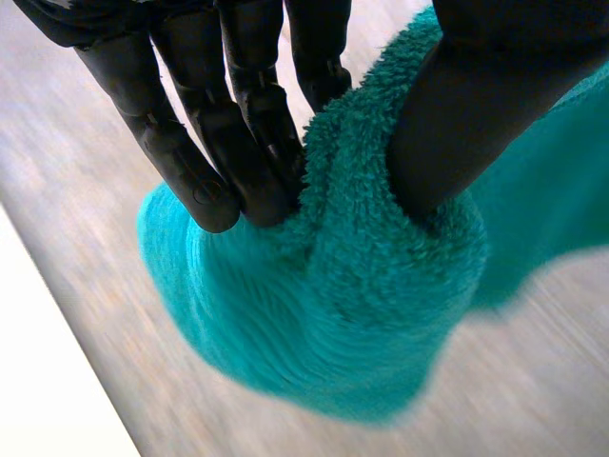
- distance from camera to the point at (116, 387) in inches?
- 21.9 inches.
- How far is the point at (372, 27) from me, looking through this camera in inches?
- 23.2 inches.
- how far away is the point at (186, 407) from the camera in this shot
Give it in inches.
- 21.0 inches.
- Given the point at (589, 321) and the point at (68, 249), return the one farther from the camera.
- The point at (68, 249).
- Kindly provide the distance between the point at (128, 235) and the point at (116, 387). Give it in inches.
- 9.2 inches.
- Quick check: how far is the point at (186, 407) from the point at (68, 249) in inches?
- 12.8 inches.
